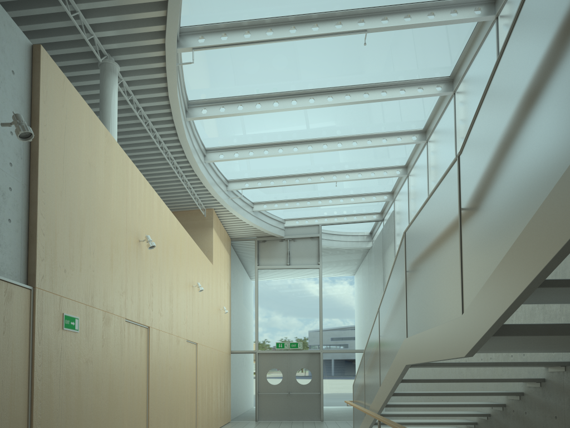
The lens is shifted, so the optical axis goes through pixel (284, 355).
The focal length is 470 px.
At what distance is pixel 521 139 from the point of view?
6.85ft

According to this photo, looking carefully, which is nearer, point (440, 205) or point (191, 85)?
point (440, 205)

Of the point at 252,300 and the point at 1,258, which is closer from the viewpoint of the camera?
the point at 1,258

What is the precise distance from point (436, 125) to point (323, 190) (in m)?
3.98

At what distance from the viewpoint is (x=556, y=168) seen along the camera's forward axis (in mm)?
1803

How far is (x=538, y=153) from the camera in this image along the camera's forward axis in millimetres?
1937

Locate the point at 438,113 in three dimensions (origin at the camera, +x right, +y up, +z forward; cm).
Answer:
(281, 442, 866)

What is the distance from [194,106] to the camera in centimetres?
794

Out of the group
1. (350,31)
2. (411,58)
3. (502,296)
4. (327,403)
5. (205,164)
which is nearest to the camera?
(502,296)

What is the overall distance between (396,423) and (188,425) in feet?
18.6

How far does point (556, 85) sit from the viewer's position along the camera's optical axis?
1.80 meters

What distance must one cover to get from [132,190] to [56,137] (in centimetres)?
192

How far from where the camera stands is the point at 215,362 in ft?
39.0

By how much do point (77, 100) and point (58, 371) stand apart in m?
2.68

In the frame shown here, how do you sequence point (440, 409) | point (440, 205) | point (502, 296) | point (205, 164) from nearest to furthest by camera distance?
point (502, 296), point (440, 205), point (440, 409), point (205, 164)

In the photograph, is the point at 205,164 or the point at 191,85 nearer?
the point at 191,85

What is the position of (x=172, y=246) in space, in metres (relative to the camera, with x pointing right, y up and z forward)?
(-1.91, 1.86, 8.01)

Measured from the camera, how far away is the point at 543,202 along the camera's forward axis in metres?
1.86

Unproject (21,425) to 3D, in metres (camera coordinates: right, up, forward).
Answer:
(-2.07, -0.55, 3.72)

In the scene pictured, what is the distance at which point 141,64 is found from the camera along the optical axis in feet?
19.9

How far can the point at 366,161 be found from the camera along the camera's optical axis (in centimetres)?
1079

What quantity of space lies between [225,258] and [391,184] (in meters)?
4.94

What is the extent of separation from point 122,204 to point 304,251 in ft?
30.8
